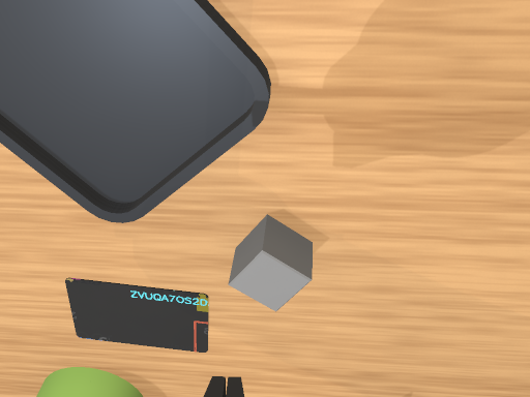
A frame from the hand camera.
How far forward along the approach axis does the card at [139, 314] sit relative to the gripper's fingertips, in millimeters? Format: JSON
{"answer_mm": 144}
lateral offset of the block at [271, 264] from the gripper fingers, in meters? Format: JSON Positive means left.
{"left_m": -0.014}
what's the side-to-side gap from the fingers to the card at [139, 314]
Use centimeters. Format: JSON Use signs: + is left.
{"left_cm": 6.8}
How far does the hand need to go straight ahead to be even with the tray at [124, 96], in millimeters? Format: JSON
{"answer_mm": 110}
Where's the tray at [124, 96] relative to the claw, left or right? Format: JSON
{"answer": "left"}
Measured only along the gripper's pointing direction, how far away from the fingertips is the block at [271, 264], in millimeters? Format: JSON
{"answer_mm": 94}
